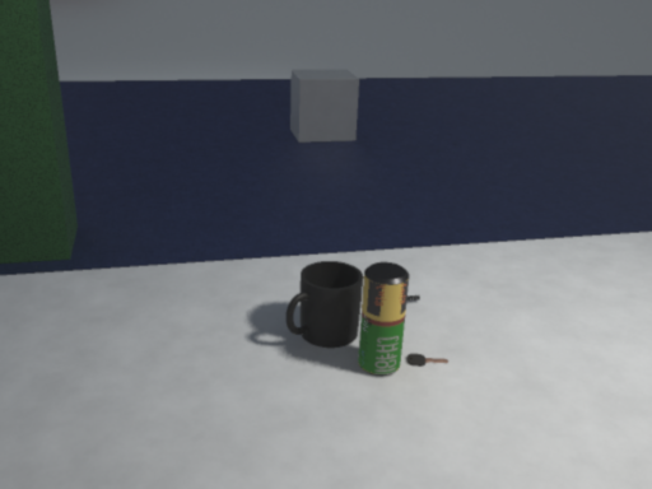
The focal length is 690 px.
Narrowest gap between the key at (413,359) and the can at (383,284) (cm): 1.1
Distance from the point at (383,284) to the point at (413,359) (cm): 14.0
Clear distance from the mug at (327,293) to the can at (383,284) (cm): 2.9
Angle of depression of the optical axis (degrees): 25
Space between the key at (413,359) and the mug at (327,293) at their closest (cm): 7.5
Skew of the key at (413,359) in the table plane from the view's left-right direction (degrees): 2
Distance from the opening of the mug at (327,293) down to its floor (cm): 8.4
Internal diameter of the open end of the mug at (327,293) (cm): 7.2
